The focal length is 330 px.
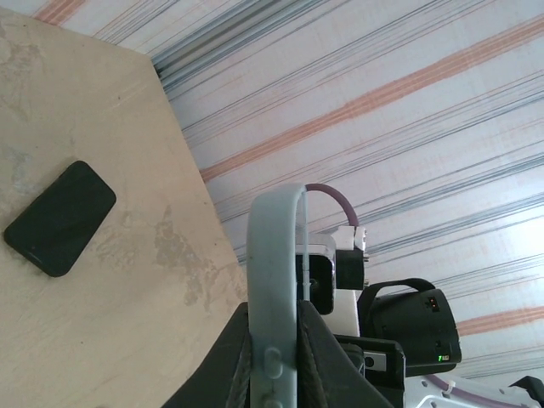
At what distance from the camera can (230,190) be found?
2.570ft

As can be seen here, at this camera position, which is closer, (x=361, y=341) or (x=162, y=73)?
(x=361, y=341)

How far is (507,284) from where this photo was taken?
670 millimetres

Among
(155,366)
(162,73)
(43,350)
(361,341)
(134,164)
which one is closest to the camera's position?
(361,341)

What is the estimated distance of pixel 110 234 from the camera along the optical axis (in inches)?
17.48

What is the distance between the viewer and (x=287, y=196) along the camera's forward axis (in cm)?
8.0

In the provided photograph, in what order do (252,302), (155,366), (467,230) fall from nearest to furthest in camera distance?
(252,302)
(155,366)
(467,230)

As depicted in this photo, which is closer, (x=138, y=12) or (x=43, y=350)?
(x=43, y=350)

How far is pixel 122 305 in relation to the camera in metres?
0.423

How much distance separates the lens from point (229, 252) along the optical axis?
723 millimetres

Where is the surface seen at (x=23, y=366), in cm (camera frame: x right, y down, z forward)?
(-22.5, 15.2, 30.2)

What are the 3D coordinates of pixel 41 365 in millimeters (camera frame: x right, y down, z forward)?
(-218, 157, 315)

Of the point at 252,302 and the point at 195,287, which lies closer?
the point at 252,302

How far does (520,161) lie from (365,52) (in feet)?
1.188

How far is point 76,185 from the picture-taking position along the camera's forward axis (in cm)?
41.1

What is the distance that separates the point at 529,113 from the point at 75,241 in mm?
765

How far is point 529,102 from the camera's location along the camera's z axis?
0.596 metres

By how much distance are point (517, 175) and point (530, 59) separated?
0.206 m

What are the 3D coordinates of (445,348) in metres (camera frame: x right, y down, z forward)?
(0.132, 0.110, 0.244)

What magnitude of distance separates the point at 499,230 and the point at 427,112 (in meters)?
0.277

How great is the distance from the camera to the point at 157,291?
1.601 feet

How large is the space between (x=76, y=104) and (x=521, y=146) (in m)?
0.764

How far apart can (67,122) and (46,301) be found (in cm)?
23.7
